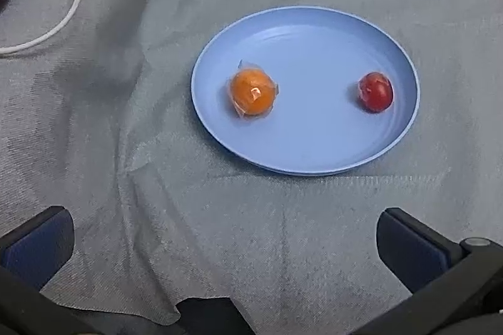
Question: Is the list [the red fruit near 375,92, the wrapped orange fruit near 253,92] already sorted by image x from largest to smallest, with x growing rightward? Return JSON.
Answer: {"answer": "yes"}

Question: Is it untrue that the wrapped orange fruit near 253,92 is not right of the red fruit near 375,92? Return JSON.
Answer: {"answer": "no"}

